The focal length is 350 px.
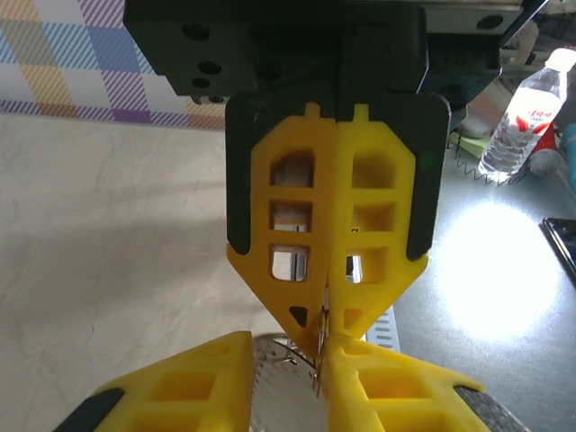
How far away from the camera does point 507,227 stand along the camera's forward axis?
0.582m

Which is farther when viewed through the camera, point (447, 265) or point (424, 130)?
point (447, 265)

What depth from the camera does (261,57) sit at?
0.086 m

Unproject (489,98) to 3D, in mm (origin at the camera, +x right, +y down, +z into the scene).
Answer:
(500, -288, 849)

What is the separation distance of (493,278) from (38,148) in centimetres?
81.9

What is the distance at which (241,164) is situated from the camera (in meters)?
0.084

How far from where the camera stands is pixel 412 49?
3.15 inches

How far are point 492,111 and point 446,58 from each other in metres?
0.814

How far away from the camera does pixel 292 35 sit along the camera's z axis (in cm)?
8.5

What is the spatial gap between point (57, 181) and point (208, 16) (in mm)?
643

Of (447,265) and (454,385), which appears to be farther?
(447,265)

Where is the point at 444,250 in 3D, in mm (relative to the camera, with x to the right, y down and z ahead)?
(248, 51, 541)

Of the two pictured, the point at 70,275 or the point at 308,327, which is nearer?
the point at 308,327

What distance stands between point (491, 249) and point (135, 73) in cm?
75.7

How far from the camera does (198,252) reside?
515mm

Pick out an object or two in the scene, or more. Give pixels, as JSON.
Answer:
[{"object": "thin silver metal strip", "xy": [317, 364]}]

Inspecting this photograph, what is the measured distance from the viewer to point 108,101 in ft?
2.607

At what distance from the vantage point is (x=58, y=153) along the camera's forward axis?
65.7 cm
